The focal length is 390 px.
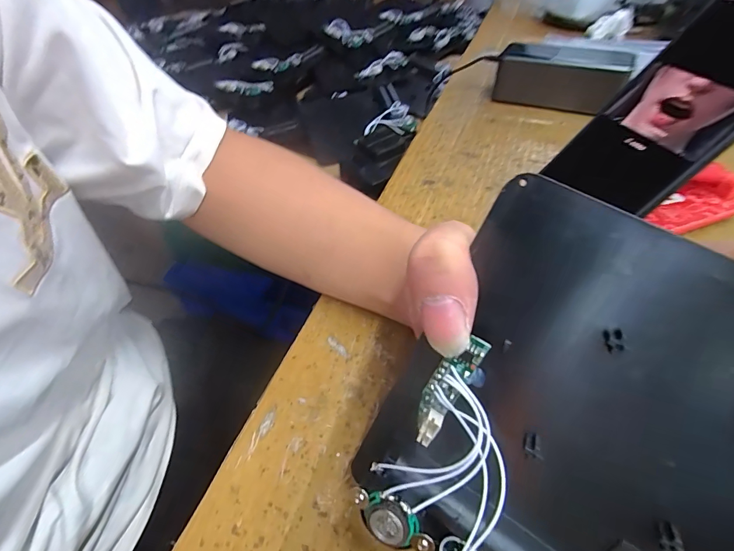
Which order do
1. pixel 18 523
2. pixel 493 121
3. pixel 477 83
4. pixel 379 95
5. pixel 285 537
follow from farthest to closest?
pixel 379 95 → pixel 477 83 → pixel 493 121 → pixel 18 523 → pixel 285 537

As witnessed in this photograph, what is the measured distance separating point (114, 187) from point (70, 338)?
93 mm

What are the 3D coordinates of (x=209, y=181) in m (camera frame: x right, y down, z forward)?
(-0.108, -0.064, 0.267)

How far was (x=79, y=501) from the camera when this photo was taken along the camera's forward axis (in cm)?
25.6

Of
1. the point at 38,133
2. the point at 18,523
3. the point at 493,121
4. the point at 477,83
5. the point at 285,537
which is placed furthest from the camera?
the point at 477,83

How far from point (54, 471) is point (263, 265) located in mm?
191

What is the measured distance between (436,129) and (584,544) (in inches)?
14.77

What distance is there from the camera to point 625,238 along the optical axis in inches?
4.00

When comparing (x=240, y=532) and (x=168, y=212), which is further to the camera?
(x=168, y=212)

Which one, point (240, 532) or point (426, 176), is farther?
point (426, 176)

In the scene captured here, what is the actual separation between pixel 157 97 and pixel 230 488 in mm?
225

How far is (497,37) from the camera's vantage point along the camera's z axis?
2.181 feet

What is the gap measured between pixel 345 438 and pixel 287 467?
3.0cm

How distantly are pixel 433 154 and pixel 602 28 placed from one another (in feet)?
1.303

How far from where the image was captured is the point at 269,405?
8.08 inches

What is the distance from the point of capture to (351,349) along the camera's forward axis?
0.742ft

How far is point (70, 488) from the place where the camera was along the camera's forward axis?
0.843 ft

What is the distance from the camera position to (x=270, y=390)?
213 millimetres

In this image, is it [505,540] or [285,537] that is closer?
[505,540]

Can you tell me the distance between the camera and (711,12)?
23.8cm

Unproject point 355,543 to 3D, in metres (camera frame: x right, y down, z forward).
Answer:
(-0.005, 0.110, 0.161)

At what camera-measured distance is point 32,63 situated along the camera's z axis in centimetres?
18.6

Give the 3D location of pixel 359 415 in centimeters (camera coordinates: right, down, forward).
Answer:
(-0.4, 7.1, 19.8)
